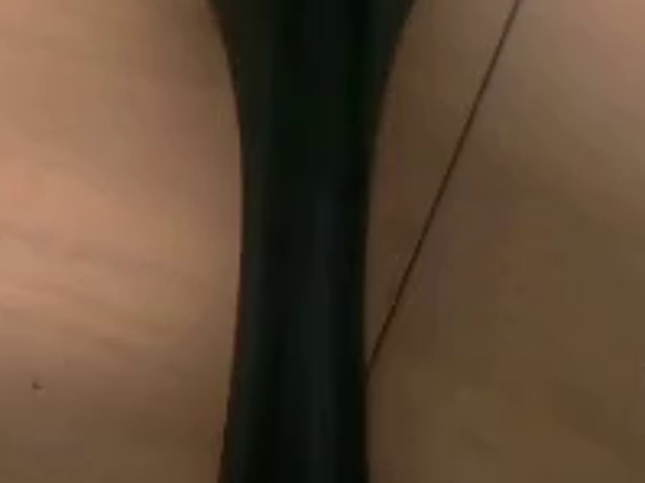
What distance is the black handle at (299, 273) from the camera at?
~0.161 m.
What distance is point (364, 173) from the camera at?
~0.171 m.
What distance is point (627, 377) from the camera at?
~0.179 m.
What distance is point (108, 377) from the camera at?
~0.163 m.
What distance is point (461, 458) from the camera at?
~0.169 m.
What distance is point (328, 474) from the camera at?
~0.152 m.
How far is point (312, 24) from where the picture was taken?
~0.171 m.
